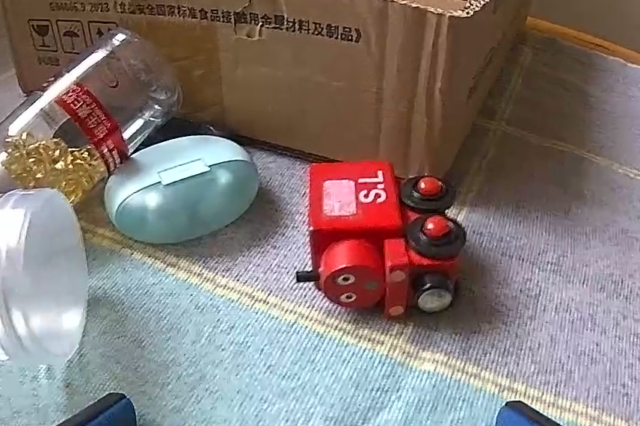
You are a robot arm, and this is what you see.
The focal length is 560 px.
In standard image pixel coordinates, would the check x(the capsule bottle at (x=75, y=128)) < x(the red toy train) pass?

yes

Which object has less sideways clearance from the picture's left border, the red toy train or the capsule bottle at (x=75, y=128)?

the capsule bottle

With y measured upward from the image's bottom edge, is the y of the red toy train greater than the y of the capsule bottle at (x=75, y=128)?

no

